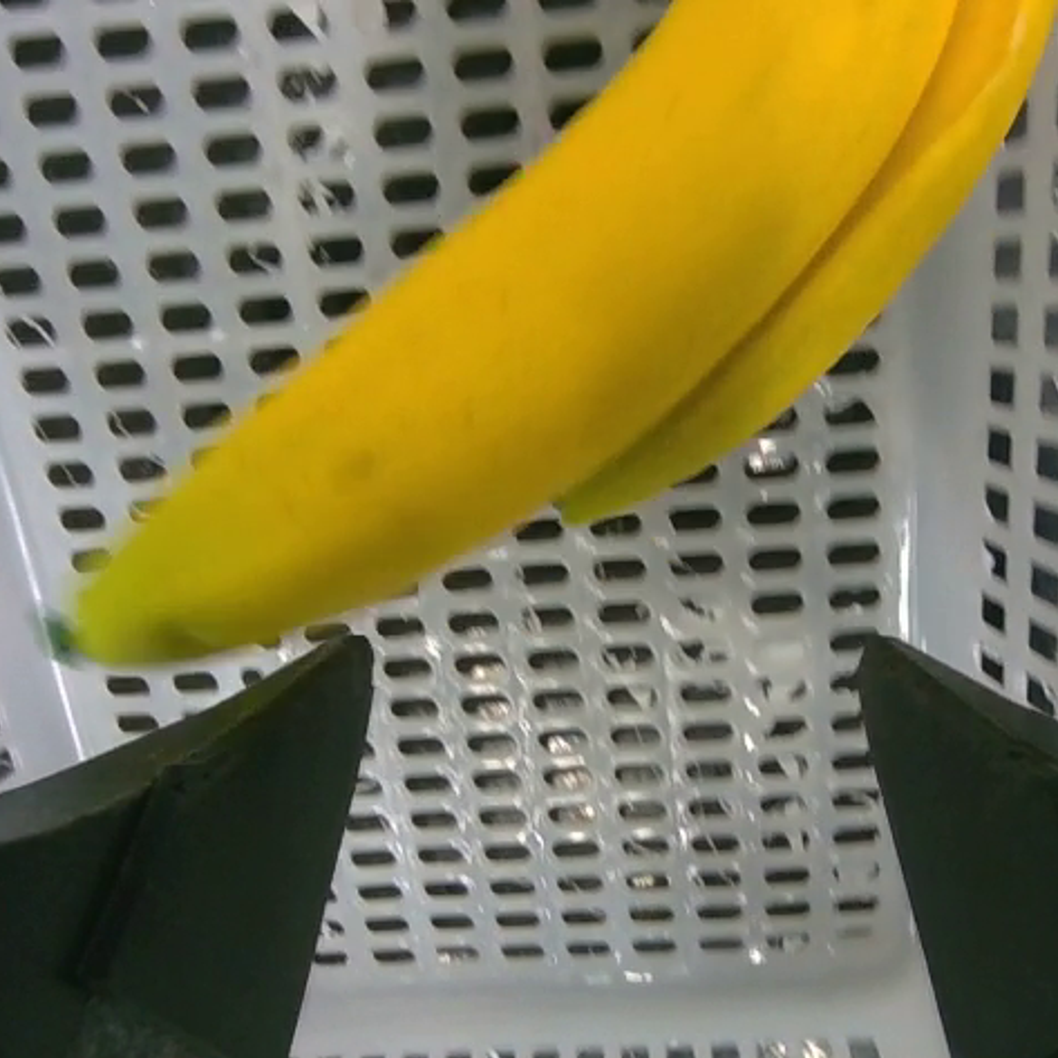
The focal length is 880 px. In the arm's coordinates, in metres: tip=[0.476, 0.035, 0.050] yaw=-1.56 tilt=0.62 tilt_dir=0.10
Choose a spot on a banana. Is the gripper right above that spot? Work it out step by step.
Banana: at (960, 121)
Where the gripper would land: (626, 598)
Error right in the picture ≈ 0.045 m
Error up in the picture ≈ 0.080 m
Picture right, in the arm's axes = (cos(yaw), sin(yaw)) = (cos(-1.56), sin(-1.56)) = (0.011, -1.000)
Picture up, in the arm's axes = (-sin(yaw), cos(yaw)) = (1.000, 0.011)
Move = error right × picture right + error up × picture up = 0.045 × (0.011, -1.000) + 0.080 × (1.000, 0.011) = (0.080, -0.044) m
Goal = tip + move = (0.476, 0.035) + (0.080, -0.044) = (0.556, -0.009) m
Distance to move = √(0.080² + (-0.044)²) = 0.091 m
Lined up (within 0.02 m)? 0.091 ≥ 0.02, so no
